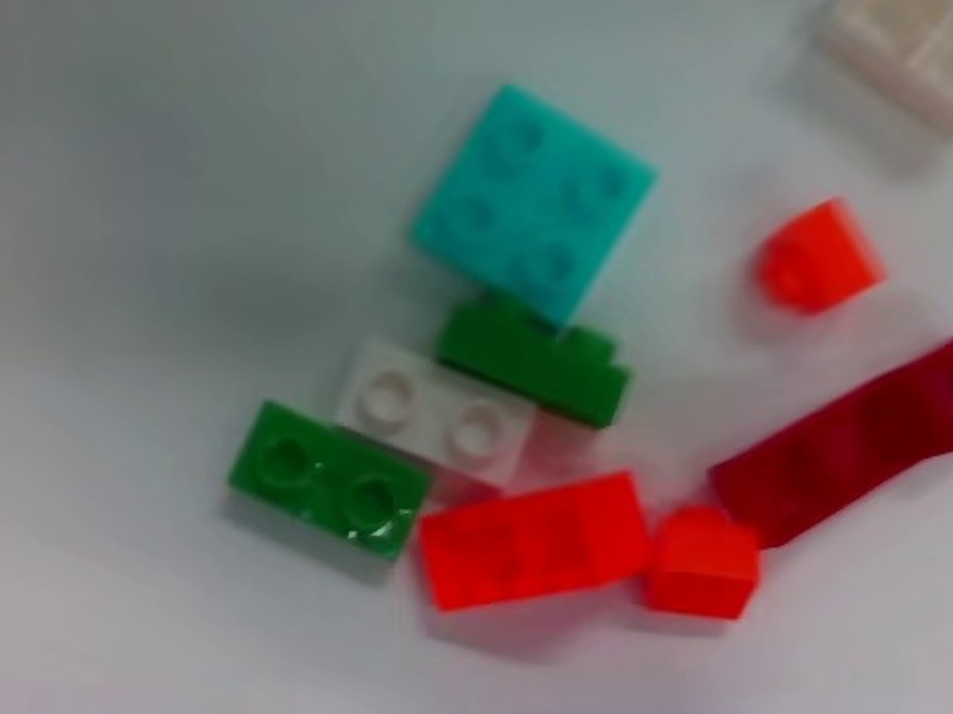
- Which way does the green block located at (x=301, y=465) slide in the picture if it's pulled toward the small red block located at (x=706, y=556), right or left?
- right
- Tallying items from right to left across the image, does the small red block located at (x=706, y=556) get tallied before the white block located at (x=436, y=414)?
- yes
